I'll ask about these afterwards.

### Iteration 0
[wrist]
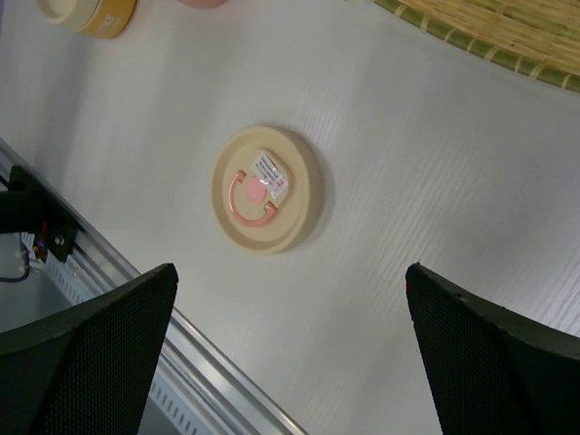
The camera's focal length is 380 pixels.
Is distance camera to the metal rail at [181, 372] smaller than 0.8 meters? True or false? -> True.
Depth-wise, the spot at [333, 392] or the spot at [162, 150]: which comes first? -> The spot at [333, 392].
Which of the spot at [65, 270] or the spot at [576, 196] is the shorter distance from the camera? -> The spot at [576, 196].
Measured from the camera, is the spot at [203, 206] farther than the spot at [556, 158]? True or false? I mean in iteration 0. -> True.

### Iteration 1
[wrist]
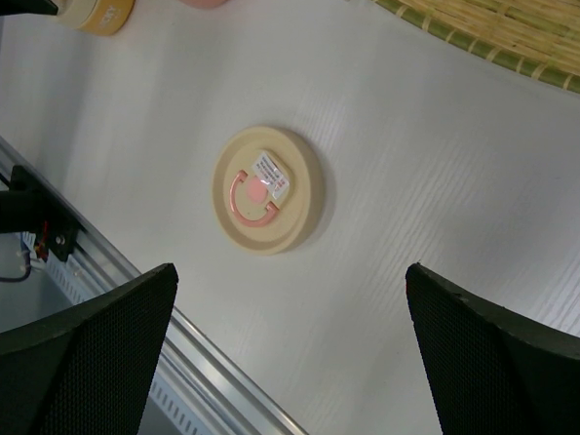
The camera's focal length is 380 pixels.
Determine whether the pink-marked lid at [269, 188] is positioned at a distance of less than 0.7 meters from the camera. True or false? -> True.
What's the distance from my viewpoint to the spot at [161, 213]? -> Approximately 0.443 meters.
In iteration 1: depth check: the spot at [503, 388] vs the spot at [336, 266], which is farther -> The spot at [336, 266].
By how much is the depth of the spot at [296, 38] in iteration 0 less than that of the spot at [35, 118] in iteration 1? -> 0.272 meters.
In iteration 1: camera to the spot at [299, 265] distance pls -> Approximately 0.341 meters.
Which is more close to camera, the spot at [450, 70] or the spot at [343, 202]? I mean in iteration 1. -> The spot at [450, 70].
